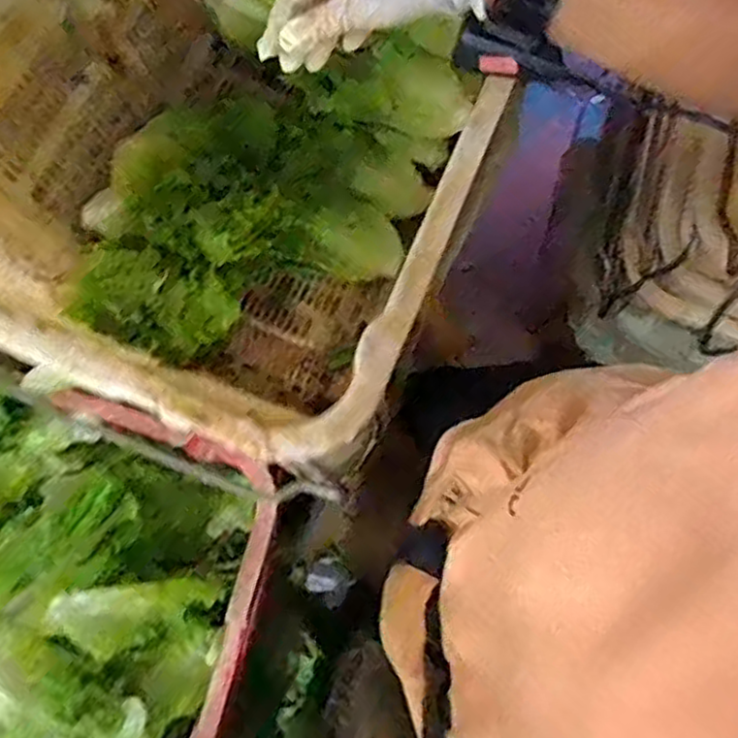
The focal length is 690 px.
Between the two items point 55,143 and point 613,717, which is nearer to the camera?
point 613,717

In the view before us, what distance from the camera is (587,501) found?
282 mm

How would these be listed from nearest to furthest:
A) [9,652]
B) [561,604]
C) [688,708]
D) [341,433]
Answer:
[688,708] → [561,604] → [341,433] → [9,652]

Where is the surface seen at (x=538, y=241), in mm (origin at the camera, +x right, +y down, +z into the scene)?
(277, -213, 1118)

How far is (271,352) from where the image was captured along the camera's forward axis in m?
0.87

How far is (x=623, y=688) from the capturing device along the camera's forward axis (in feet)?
0.81

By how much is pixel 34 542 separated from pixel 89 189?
40.2 centimetres

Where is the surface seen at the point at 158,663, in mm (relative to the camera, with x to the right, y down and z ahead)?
(-242, 328, 859)

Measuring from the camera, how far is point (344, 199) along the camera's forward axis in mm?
818

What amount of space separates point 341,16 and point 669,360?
0.72 m

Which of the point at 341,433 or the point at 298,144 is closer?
the point at 341,433

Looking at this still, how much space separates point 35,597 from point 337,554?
63.3 cm

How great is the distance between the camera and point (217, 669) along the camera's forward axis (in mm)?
831

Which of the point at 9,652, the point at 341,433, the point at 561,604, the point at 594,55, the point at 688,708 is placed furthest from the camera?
the point at 9,652

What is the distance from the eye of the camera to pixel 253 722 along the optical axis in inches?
51.90

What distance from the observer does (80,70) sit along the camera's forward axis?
72.6 cm

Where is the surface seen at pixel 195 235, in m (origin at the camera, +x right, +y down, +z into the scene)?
(-0.185, -0.145, 0.721)

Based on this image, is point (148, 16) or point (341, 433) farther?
point (148, 16)

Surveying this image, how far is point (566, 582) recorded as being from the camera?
268 millimetres

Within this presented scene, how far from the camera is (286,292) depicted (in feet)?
2.86

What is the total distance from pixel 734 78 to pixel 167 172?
527mm

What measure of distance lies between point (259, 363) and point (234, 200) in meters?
0.23

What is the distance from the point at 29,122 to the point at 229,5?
1.071 feet
